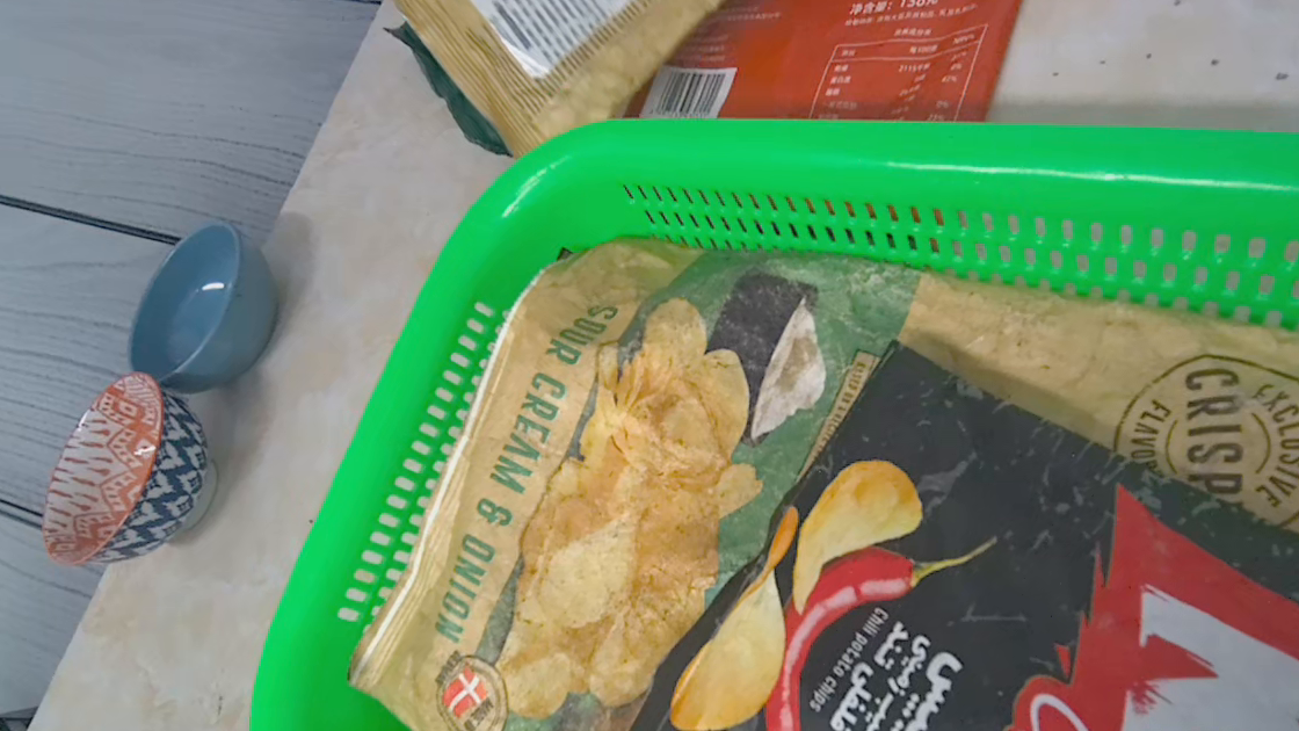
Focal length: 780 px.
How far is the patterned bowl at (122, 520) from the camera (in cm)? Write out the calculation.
Real size ≈ 11.6 cm
Edges: (62, 563), (189, 408)
Size in pixels = √((189 - 62)² + (563 - 408)²) = 200 px
Depth = focal length · real size / size in pixels = 780 · 11.6 / 200 = 45.2 cm
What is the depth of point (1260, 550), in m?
0.165
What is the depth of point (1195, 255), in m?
0.195
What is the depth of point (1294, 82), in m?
0.268
